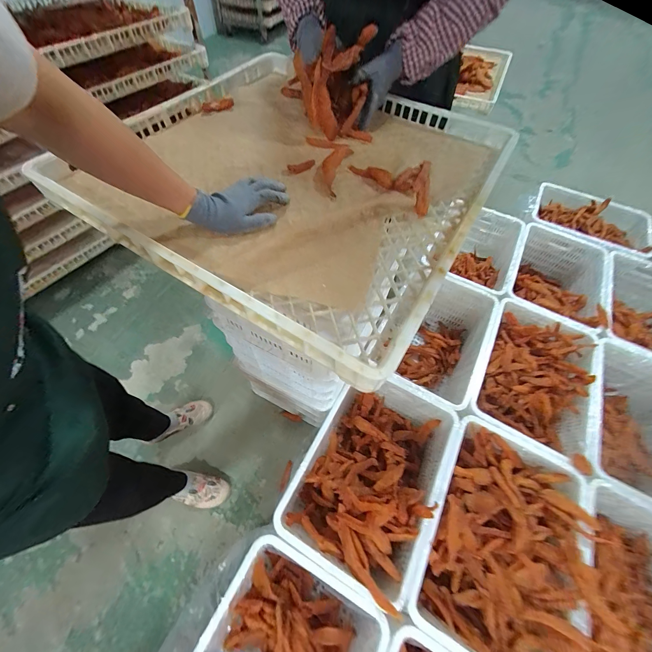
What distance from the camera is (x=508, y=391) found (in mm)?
1028

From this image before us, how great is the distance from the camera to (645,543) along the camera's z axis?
0.864 meters

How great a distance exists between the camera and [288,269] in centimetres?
44.9

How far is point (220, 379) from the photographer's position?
119.4cm

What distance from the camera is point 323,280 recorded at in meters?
0.445

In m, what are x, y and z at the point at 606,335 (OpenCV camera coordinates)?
(1.009, 0.033, 1.027)

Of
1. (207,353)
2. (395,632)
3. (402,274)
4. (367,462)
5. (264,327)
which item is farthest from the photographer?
(207,353)

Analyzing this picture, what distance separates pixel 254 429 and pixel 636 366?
1423mm

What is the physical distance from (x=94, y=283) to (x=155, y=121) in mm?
1153

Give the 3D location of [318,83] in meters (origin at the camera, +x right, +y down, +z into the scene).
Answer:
(-0.015, -0.516, 0.607)

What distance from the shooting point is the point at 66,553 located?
904 mm

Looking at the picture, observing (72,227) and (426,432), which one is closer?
(426,432)

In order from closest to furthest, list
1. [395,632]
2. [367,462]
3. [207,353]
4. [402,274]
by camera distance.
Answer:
1. [402,274]
2. [395,632]
3. [367,462]
4. [207,353]

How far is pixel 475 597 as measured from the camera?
2.323 feet

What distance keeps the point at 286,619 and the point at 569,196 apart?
6.799 ft

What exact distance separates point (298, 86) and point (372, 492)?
3.542 feet

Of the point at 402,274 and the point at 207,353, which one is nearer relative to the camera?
the point at 402,274

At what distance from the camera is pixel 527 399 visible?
1.000 metres

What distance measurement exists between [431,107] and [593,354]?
38.89 inches

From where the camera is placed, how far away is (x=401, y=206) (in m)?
0.526

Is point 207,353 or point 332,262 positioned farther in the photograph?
point 207,353

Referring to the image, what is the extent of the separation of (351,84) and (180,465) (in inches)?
48.46

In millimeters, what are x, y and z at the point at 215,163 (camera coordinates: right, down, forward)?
(-235, -345, 606)
